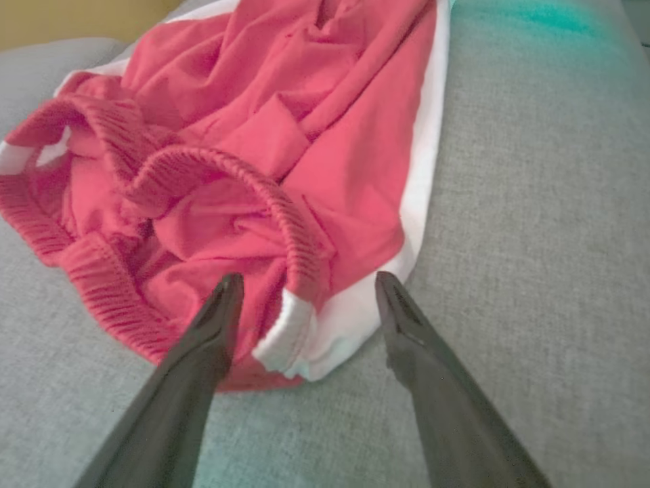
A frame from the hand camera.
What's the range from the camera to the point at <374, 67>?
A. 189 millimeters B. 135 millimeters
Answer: A.
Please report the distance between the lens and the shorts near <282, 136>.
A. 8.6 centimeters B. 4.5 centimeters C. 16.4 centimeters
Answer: C.
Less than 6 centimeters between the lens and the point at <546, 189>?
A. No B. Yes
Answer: A.
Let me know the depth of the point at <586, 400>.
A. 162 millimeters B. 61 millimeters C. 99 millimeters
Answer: C.
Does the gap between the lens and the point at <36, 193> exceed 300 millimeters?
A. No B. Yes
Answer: A.
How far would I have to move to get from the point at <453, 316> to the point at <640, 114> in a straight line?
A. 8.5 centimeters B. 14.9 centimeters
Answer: B.
